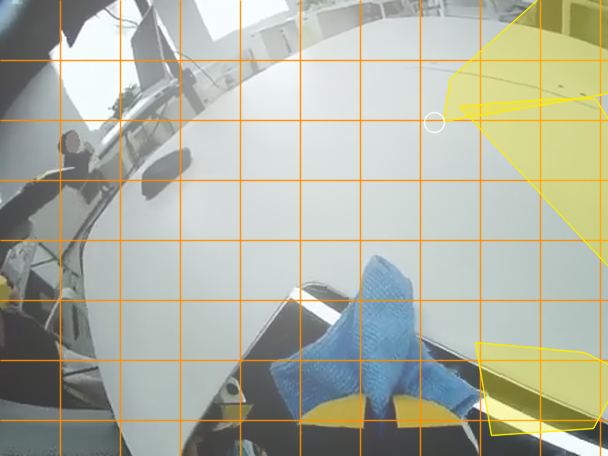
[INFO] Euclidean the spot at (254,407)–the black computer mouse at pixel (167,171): 0.371 m
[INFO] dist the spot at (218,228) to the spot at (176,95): 0.733 m
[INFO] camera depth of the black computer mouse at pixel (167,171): 0.397 m
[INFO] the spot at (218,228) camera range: 0.260 m
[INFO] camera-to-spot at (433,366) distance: 0.095 m
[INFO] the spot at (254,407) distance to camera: 0.132 m
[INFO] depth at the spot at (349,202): 0.212 m
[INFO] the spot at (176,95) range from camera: 0.760 m
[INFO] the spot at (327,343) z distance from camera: 0.112 m
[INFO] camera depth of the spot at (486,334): 0.113 m
